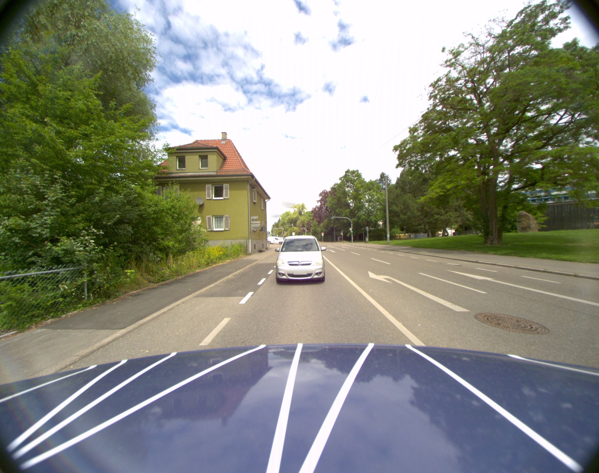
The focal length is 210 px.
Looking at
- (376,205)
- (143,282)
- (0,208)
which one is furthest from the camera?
(376,205)

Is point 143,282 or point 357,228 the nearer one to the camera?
point 143,282

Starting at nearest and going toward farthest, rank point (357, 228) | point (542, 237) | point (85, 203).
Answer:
1. point (85, 203)
2. point (542, 237)
3. point (357, 228)

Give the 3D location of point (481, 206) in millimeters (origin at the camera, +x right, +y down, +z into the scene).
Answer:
(15445, -2725, 17924)

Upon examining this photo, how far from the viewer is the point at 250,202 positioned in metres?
19.2

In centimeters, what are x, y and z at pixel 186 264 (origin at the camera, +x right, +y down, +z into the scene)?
(-511, 116, 941)

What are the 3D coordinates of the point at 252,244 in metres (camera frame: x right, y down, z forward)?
(-4.27, 0.53, 18.70)

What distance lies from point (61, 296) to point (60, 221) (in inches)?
63.2

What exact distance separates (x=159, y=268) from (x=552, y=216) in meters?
49.0

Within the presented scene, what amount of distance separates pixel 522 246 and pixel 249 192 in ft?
73.4

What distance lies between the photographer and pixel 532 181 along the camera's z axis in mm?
13659

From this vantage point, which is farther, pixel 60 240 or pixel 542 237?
pixel 542 237

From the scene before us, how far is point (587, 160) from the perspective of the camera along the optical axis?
9.81m

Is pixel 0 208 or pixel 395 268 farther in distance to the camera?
pixel 395 268

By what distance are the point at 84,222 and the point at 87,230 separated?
7.8 inches

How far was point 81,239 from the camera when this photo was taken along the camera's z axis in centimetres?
480

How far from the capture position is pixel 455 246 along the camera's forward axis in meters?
19.3

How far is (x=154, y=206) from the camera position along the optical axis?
8.13 m

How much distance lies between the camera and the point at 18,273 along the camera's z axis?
13.8 ft

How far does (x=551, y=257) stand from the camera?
36.4 ft

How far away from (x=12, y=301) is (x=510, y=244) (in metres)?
27.2

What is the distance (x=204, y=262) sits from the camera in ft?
34.7

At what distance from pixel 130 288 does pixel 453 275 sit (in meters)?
11.5
